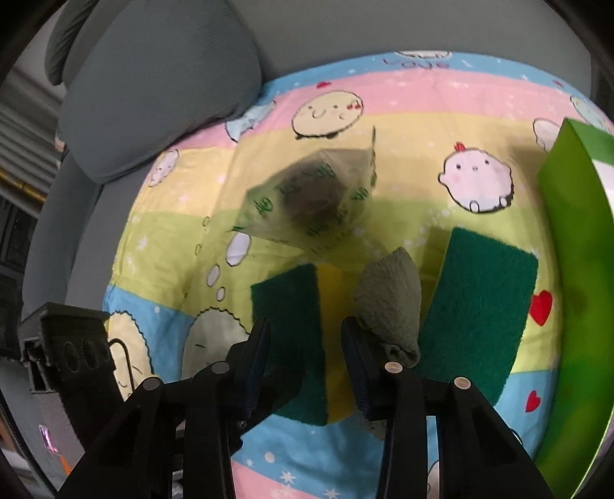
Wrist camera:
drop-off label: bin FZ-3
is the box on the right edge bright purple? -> no, it's green
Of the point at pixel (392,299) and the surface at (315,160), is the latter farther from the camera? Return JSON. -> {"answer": true}
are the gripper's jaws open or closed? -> they're open
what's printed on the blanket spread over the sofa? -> it has colourful stripes with round cartoon characters and little hearts.
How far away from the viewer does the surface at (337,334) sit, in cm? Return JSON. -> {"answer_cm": 12.0}
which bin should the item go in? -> it should go in bin FZ-3.
